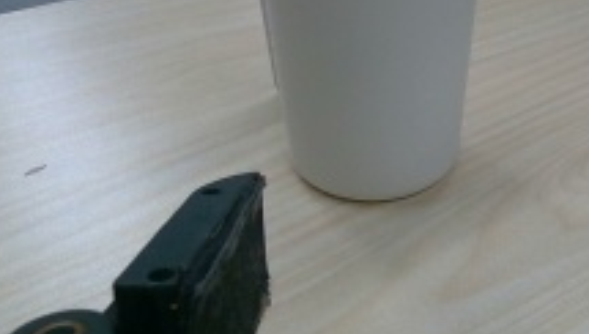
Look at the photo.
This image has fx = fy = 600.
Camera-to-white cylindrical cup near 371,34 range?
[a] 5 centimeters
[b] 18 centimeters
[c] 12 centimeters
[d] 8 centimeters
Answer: [b] 18 centimeters
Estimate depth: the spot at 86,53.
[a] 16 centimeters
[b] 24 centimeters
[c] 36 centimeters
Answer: [c] 36 centimeters
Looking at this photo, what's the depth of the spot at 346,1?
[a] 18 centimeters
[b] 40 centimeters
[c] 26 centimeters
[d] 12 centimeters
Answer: [a] 18 centimeters
